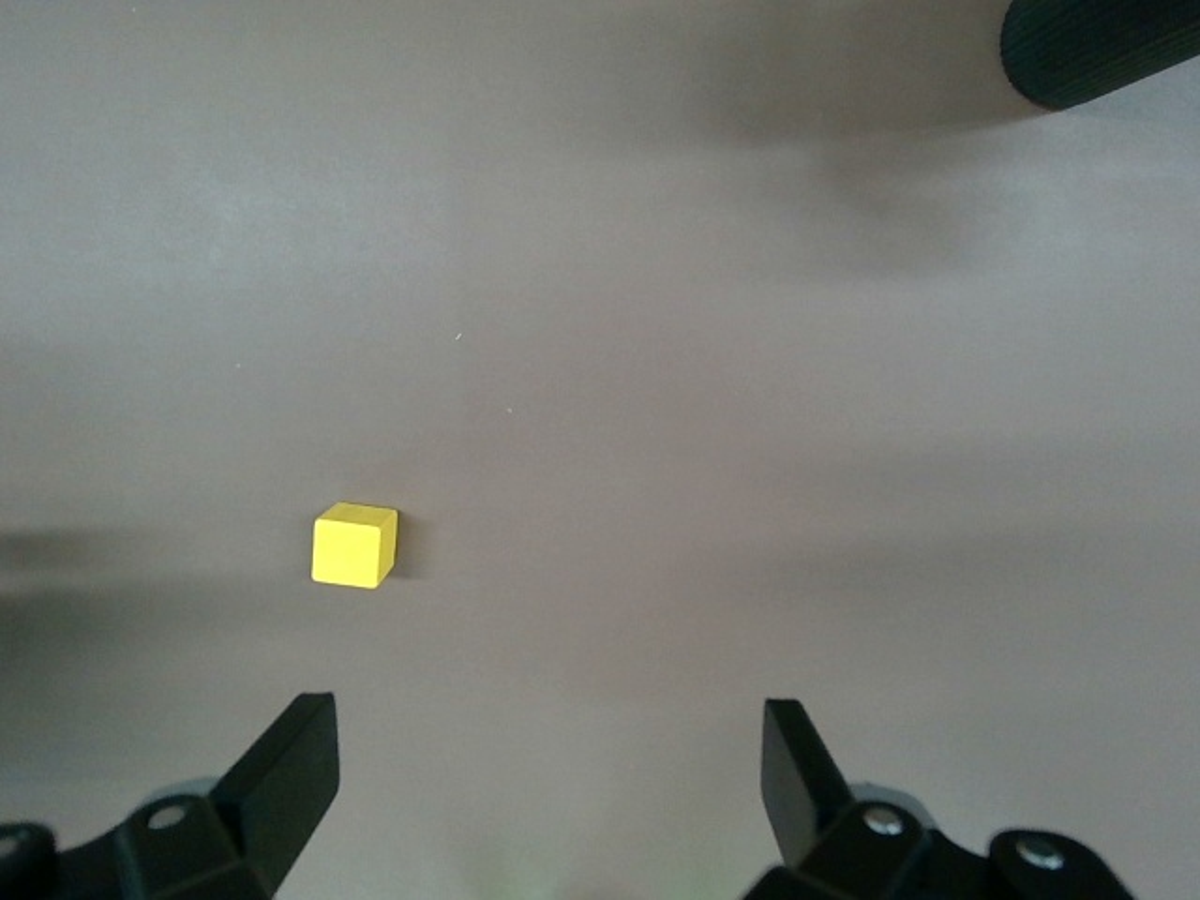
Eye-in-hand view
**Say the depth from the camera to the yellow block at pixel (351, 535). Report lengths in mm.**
535 millimetres

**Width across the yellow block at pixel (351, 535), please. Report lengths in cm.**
5.9 centimetres

